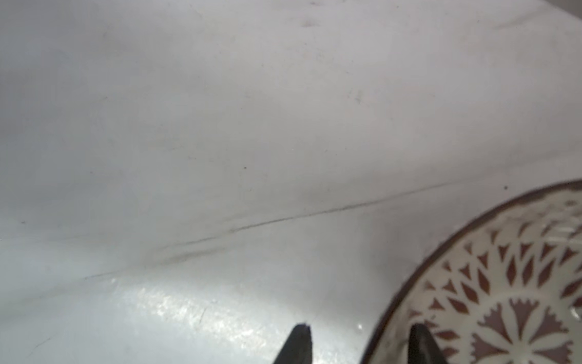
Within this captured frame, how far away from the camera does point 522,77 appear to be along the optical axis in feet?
0.36

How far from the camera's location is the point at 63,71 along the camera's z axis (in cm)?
15.3

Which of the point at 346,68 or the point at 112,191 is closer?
the point at 346,68

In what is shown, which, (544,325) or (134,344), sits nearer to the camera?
(544,325)

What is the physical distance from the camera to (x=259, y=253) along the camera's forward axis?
14.0 centimetres

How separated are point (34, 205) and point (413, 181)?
15.0 centimetres

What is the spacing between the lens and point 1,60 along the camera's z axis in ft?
0.52

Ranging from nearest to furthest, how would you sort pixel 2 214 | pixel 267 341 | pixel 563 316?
pixel 563 316 → pixel 267 341 → pixel 2 214

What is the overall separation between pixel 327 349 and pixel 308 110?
3.36 inches

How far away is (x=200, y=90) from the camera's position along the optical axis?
140 mm

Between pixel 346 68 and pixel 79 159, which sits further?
pixel 79 159

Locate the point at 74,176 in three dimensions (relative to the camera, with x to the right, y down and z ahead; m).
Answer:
(-0.082, -0.003, 0.155)

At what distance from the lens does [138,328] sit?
0.503ft

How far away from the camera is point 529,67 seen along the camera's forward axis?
11.0 centimetres

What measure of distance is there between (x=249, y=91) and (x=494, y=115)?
0.306ft

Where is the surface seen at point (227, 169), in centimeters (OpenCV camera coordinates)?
(-2.3, -0.5, 14.0)

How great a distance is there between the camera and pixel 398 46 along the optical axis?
12.1cm

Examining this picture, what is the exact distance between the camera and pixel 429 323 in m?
0.11

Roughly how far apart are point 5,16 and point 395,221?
0.17 m

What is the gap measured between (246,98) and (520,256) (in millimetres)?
110

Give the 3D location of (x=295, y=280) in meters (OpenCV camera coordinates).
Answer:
(0.003, 0.034, 0.137)

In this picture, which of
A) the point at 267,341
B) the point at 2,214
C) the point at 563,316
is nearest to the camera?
the point at 563,316
